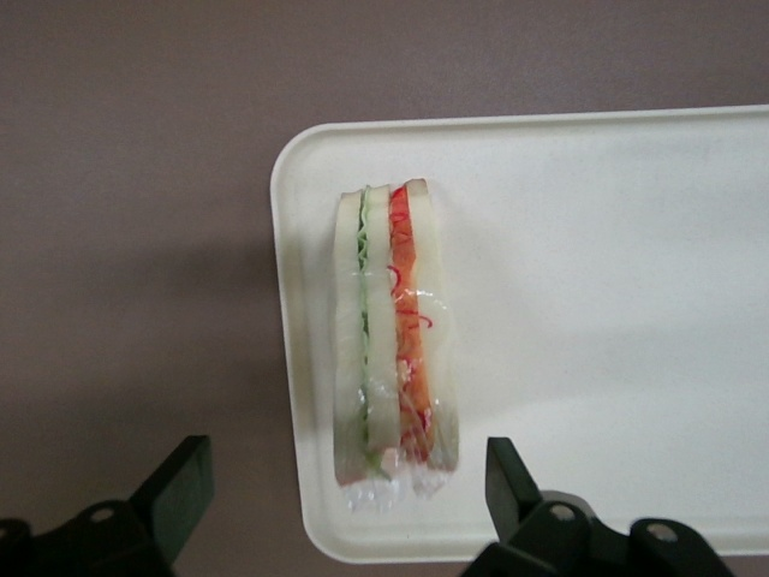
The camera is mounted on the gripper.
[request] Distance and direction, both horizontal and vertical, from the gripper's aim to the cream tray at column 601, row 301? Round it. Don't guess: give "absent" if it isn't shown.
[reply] Right by 13 centimeters; up by 3 centimeters.
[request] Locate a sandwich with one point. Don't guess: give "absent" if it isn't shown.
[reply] column 392, row 337
